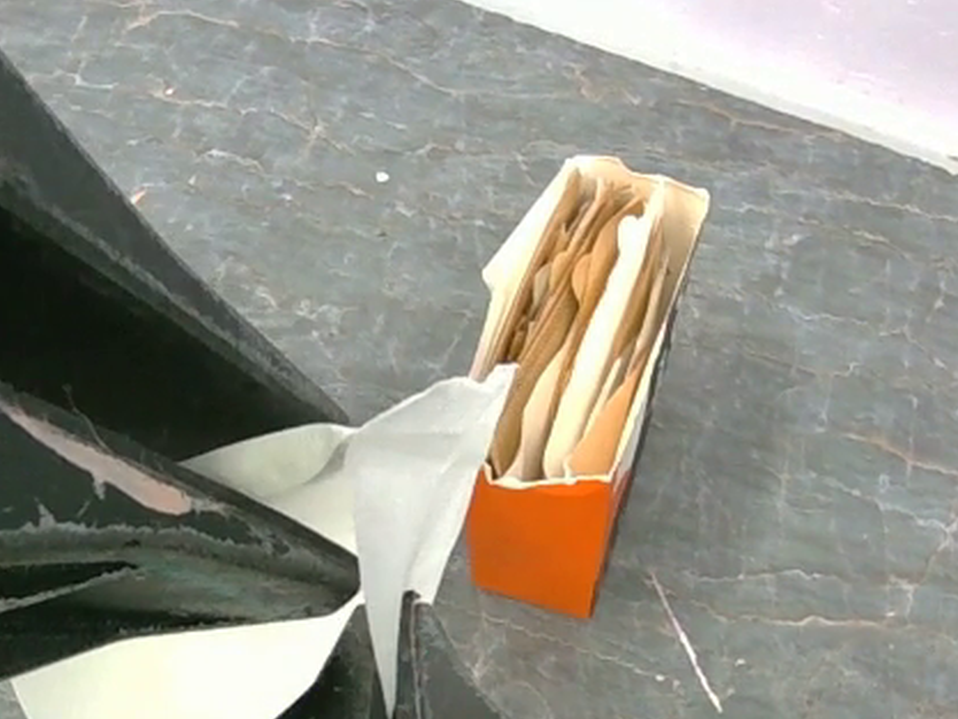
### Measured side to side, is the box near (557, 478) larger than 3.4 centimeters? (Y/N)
Y.

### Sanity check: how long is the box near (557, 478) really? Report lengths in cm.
Measured along its longest side, the box near (557, 478) is about 18.0 centimeters.

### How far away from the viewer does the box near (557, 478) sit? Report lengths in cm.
The camera's distance to the box near (557, 478) comes out to 34.7 centimeters.

